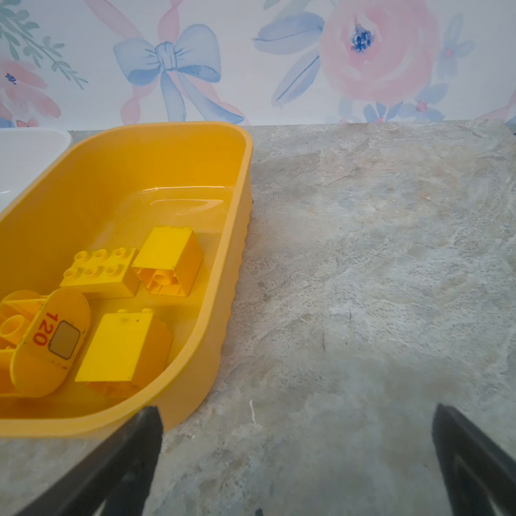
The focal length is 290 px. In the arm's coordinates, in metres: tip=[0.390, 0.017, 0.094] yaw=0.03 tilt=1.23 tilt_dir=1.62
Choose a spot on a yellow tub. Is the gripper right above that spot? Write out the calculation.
Yellow tub: at (40, 201)
Spot straight below the gripper: (303, 472)
Offset right in the image ≈ -0.190 m
Offset up in the image ≈ 0.150 m
Image right, in the arm's axes = (cos(yaw), sin(yaw)) = (cos(0.03), sin(0.03)) = (1.000, 0.030)
Image up, in the arm's axes = (-sin(yaw), cos(yaw)) = (-0.030, 1.000)
Move = offset right × image right + offset up × image up = -0.190 × (1.000, 0.030) + 0.150 × (-0.030, 1.000) = (-0.195, 0.144) m
Goal = tip + move = (0.390, 0.017) + (-0.195, 0.144) = (0.195, 0.161) m
Length of the move = √((-0.195)² + 0.144²) = 0.242 m
Lined up (within 0.02 m)? 0.242 ≥ 0.02, so no
